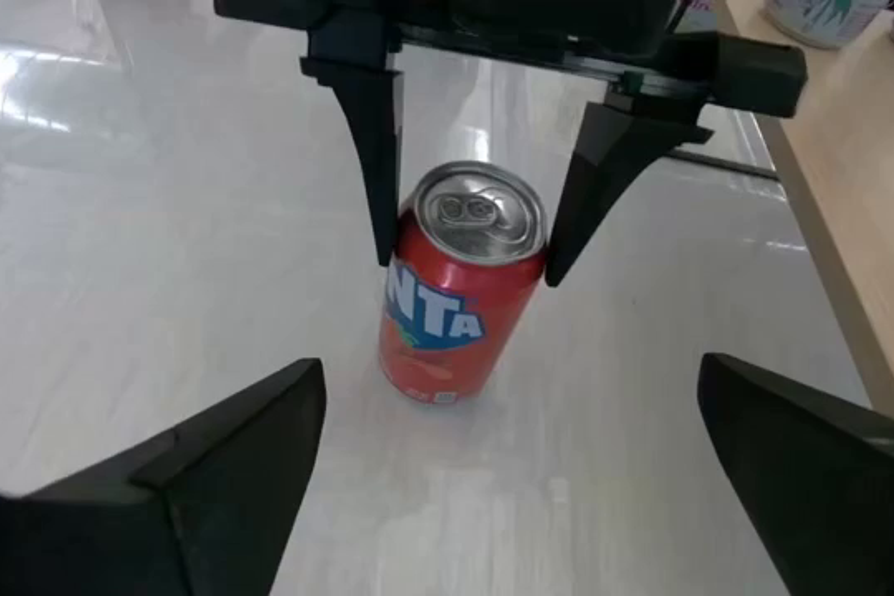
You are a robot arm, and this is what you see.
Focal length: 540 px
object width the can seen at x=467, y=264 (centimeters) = 6.0
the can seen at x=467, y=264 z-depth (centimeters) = 20.3
